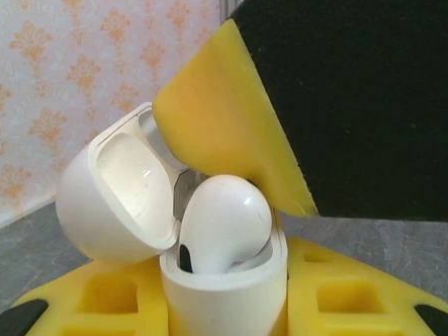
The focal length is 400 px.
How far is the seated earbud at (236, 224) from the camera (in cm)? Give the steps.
True span ≈ 1.5 cm
Edge pixels: (182, 224), (271, 224)
Span in the image = 271 - 182 = 89 px
Distance = focal length * true span / span in the image = 400 * 1.5 / 89 = 6.7 cm
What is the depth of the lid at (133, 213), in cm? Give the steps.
True span ≈ 2.0 cm
Edge pixels: (91, 141), (157, 255)
Span in the image = sqrt((157 - 91)^2 + (255 - 141)^2) = 132 px
Distance = focal length * true span / span in the image = 400 * 2.0 / 132 = 6.1 cm
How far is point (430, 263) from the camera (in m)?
0.436
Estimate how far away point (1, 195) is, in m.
0.551
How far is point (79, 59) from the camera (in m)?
0.605
